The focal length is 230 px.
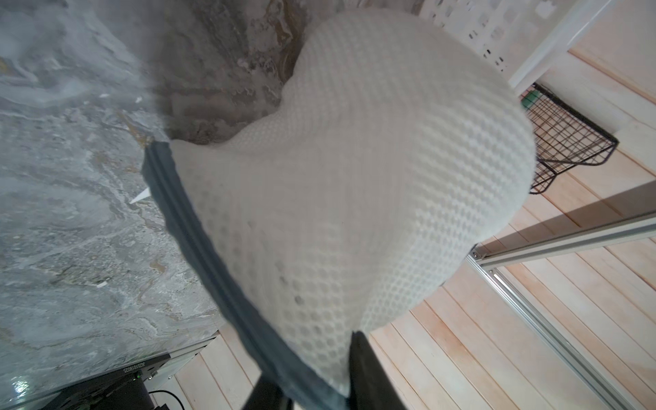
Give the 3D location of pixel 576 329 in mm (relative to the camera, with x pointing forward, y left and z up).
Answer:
(619, -690, -303)

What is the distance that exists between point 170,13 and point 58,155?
76mm

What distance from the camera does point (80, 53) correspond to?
0.084 metres

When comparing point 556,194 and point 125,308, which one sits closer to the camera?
point 125,308

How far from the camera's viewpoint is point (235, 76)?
13.2 cm

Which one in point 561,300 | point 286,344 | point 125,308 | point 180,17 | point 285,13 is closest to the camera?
point 286,344

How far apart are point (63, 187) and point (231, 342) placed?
64.1 cm

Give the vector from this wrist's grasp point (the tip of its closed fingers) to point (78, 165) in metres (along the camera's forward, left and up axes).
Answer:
(0.015, 0.116, 0.070)

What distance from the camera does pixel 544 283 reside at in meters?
0.612

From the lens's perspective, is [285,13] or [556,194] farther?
[556,194]

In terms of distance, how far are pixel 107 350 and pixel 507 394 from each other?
0.906 meters

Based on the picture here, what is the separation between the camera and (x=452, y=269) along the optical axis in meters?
0.106

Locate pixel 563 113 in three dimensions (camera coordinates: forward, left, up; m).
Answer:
(0.368, -0.389, 0.145)

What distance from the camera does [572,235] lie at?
44.8cm

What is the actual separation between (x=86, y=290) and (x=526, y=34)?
329 mm

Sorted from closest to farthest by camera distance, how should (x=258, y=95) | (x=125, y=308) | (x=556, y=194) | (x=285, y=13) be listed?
(x=285, y=13) → (x=258, y=95) → (x=125, y=308) → (x=556, y=194)

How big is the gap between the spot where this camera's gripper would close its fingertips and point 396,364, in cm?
69.2

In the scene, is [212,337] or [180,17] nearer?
[180,17]

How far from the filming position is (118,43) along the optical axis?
0.292 feet

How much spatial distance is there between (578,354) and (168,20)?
42.12 inches

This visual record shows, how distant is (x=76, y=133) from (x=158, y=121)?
32 mm

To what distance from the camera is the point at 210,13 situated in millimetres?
102

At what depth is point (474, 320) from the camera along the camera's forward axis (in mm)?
686

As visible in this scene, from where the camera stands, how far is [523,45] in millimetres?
131

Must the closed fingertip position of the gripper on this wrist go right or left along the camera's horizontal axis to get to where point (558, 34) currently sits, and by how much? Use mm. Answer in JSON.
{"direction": "right", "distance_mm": 120}

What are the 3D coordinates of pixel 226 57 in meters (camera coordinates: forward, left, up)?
(0.121, 0.050, 0.075)

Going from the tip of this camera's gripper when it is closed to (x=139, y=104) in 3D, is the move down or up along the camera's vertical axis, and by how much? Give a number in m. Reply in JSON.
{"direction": "up", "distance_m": 0.097}
